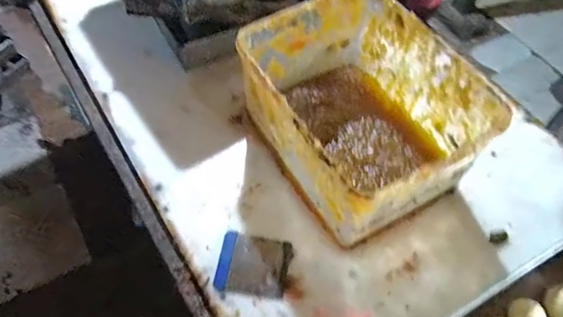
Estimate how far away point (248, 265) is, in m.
0.709
